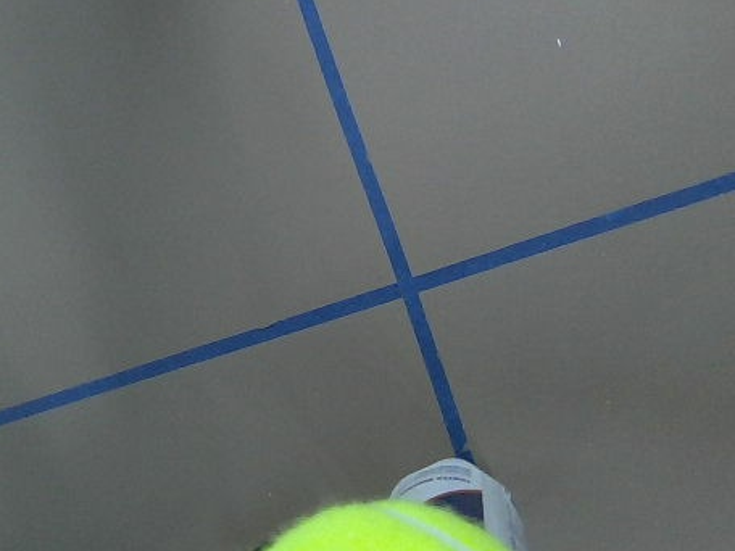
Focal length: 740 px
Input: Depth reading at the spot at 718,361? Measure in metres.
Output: Approximately 0.43 meters
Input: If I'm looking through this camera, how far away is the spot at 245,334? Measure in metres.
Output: Approximately 0.48 meters
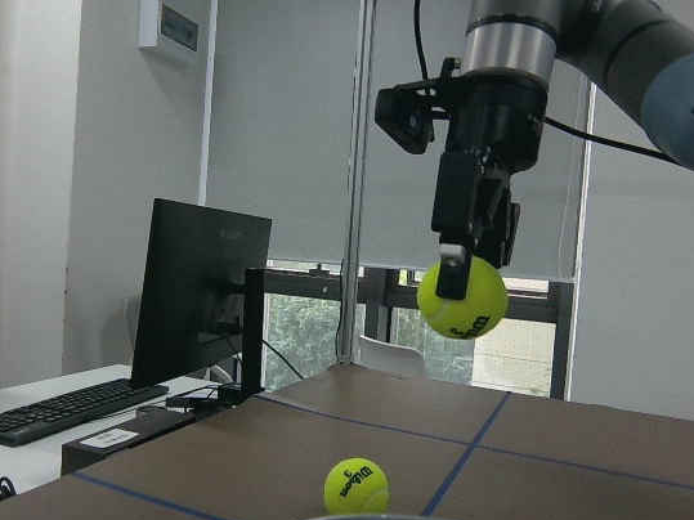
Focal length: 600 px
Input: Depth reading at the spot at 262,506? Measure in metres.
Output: Approximately 0.65 meters
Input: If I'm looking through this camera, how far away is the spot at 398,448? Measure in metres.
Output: Approximately 0.87 meters
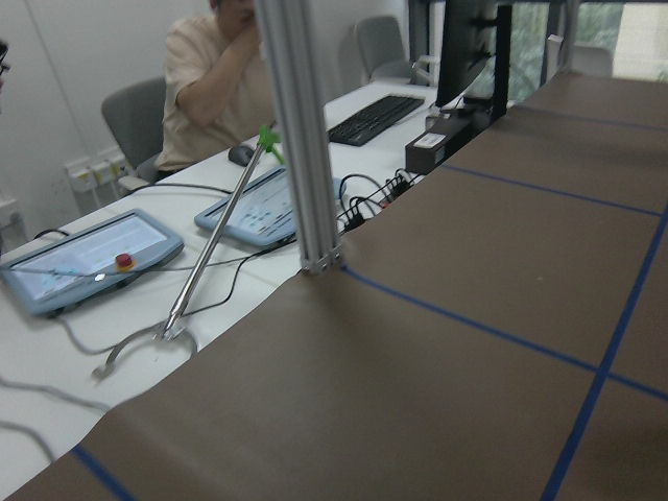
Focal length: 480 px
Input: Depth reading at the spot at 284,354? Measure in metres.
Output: Approximately 0.57 meters
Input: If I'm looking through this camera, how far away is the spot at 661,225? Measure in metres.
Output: Approximately 0.73 meters
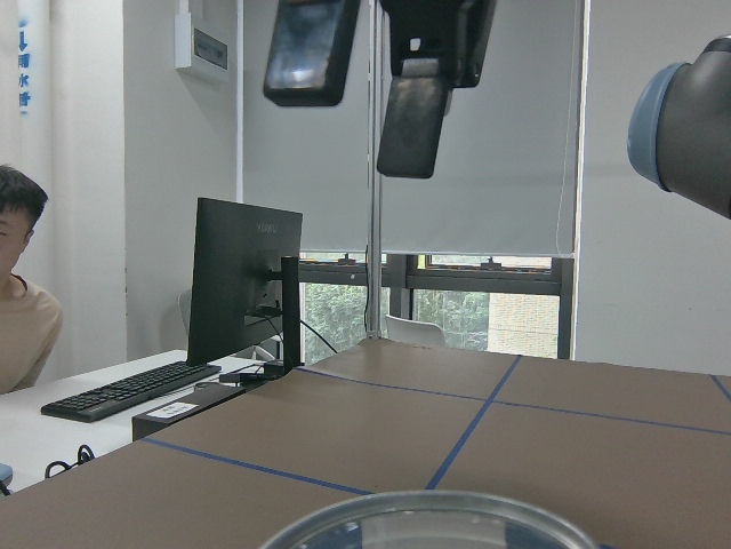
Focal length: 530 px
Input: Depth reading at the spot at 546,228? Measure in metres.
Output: Approximately 2.37 meters
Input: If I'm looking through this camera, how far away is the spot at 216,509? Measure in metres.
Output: Approximately 0.55 meters
